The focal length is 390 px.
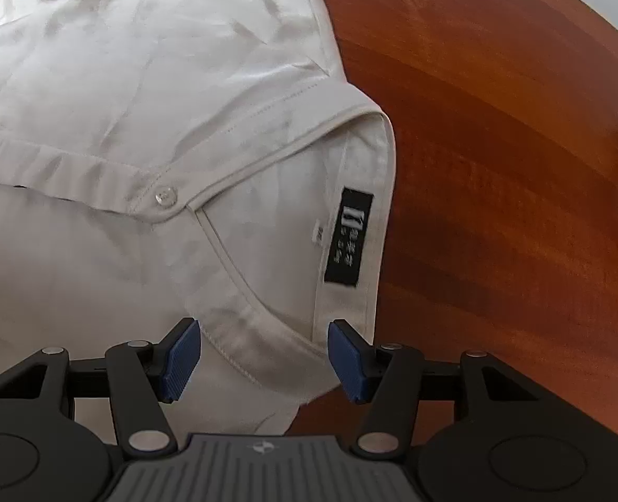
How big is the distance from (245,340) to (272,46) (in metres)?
0.184

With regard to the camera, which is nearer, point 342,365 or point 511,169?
point 342,365

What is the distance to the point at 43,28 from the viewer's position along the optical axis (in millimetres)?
204

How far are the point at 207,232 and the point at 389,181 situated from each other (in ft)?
0.338

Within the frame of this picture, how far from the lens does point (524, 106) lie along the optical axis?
10.52 inches

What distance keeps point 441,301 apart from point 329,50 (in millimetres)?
175

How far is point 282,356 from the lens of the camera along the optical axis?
0.581 feet

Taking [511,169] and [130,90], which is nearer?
[130,90]

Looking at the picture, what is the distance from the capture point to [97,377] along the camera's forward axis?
0.260 feet

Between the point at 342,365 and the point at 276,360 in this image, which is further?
the point at 276,360

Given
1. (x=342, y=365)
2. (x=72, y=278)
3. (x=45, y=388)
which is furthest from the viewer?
(x=72, y=278)

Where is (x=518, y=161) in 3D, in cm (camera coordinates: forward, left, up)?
(24.9, -15.4, 6.3)

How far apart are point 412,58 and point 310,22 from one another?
0.258ft

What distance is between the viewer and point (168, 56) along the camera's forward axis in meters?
0.215

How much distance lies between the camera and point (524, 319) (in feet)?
0.717

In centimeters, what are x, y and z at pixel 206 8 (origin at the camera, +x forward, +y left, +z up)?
(23.1, 7.0, 17.4)

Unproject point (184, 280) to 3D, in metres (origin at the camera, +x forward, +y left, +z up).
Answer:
(0.185, 0.061, -0.015)

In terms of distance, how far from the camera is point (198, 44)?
0.221 m

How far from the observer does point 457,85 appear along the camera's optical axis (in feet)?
0.843

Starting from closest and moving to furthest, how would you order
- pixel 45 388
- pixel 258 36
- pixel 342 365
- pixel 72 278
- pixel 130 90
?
pixel 45 388, pixel 342 365, pixel 72 278, pixel 130 90, pixel 258 36

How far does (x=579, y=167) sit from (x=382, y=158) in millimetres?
196

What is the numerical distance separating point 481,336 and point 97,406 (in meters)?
0.212

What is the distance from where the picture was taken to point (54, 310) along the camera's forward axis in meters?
0.168
